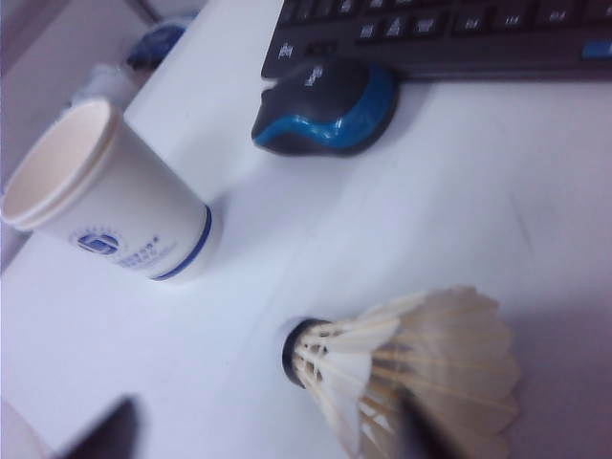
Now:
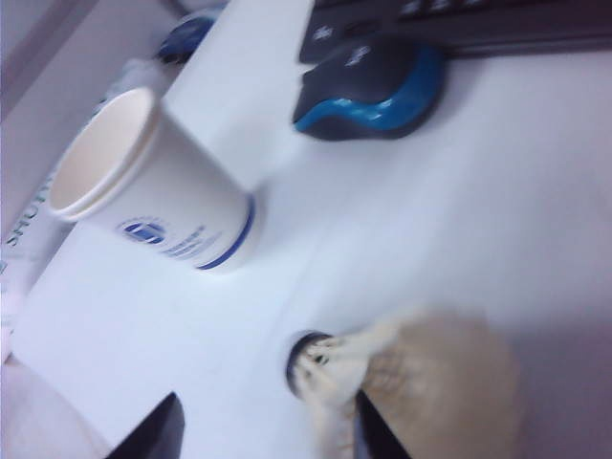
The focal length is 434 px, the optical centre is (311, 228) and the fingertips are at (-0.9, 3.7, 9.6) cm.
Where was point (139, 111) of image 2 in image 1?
[96, 124]
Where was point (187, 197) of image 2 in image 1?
[142, 208]
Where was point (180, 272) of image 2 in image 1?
[135, 281]
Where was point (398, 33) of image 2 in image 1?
[353, 56]
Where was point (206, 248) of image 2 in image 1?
[160, 259]
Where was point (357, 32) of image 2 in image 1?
[316, 53]
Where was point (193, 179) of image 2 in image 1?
[149, 191]
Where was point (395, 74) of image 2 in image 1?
[348, 95]
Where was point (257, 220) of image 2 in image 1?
[214, 231]
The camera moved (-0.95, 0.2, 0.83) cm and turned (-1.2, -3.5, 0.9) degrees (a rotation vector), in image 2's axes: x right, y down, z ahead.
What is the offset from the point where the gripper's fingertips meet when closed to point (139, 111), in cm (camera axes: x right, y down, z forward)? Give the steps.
Match in image 1: (96, 124)
Lens distortion: small, but there's too little parallax to triangulate reliably
Estimated depth ≈ 20.8 cm
Right of the camera = (x − centre x) × depth / focal length = (139 − 311) × 20.8 / 434 = -8.2 cm
Down from the camera = (y − centre y) × depth / focal length = (111 − 228) × 20.8 / 434 = -5.6 cm
From the fingertips = (right, down, depth) − fingertips = (-8.2, -5.6, 20.8) − (-0.9, 3.7, 9.6) = (-7.3, -9.3, 11.2) cm
Between the fingers? no
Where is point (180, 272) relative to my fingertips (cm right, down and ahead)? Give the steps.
Match in image 1: (135, 281)
Lens distortion: small, but there's too little parallax to triangulate reliably
Estimated depth ≈ 28.6 cm
Right of the camera = (x − centre x) × depth / focal length = (180 − 311) × 28.6 / 434 = -8.6 cm
Down from the camera = (y − centre y) × depth / focal length = (272 − 228) × 28.6 / 434 = 2.9 cm
From the fingertips = (right, down, depth) − fingertips = (-8.6, 2.9, 28.6) − (-0.9, 3.7, 9.6) = (-7.7, -0.8, 19.0) cm
Between the fingers? no
